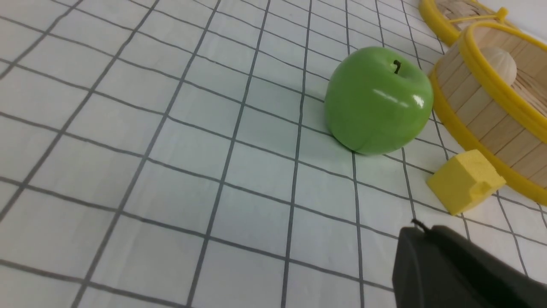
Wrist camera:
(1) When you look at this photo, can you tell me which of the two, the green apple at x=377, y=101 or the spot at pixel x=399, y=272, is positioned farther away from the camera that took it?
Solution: The green apple at x=377, y=101
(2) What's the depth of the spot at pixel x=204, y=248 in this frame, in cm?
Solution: 21 centimeters
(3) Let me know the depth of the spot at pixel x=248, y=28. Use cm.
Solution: 38 centimeters
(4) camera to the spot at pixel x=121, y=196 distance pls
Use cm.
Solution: 22 centimeters
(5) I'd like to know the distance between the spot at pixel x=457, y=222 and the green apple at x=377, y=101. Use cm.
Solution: 12 centimeters
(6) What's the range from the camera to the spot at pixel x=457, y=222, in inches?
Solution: 12 inches
